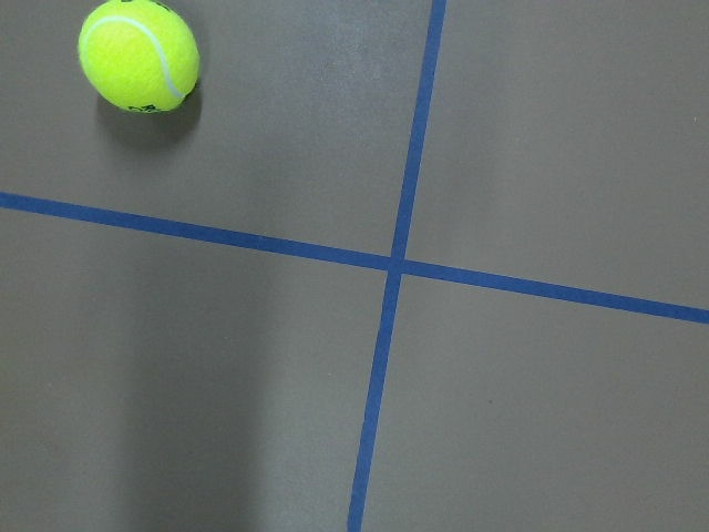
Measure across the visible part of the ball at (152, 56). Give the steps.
Physical size ≈ 6.8 cm
Edge pixels: (79, 56), (198, 56)
Size in pixels = 198 - 79 = 119 px
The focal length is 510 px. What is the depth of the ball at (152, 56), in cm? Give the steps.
Distance from the camera = focal length * physical size / size in pixels = 510 * 6.8 / 119 = 29.1 cm
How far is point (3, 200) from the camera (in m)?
0.34
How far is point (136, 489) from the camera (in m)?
0.35
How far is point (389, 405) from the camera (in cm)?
35.9
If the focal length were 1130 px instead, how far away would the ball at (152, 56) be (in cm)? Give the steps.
Distance from the camera = focal length * physical size / size in pixels = 1130 * 6.8 / 119 = 64.6 cm
